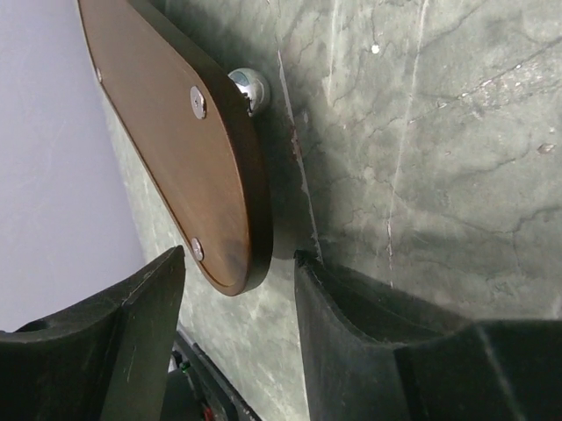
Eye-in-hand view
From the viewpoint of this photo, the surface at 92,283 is 24.2 inches away.
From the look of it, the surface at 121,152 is 20.1 inches from the camera.
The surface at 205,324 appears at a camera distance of 13.5 inches.
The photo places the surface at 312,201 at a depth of 5.4 inches.
